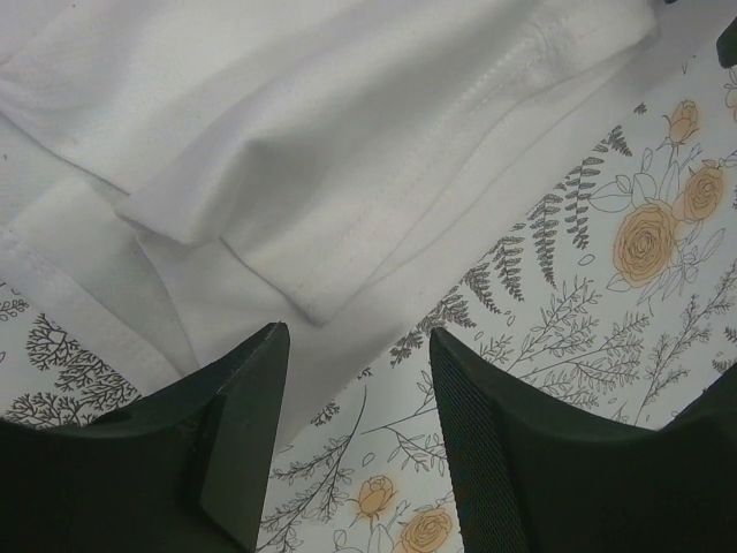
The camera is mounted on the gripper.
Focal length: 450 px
### Where does the white cloth at 211,160 sit, left or right, with respect to the gripper?
Left

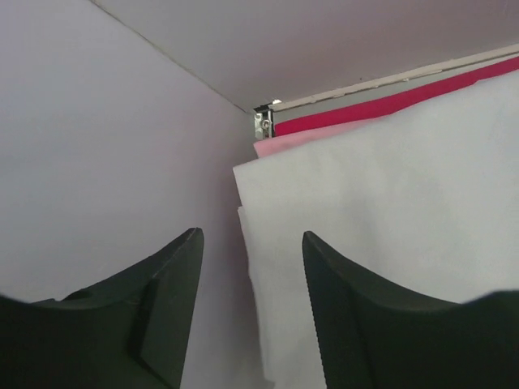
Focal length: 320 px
### Where does the white cloth at 411,194 sit, left or right, with respect to the gripper?
Right

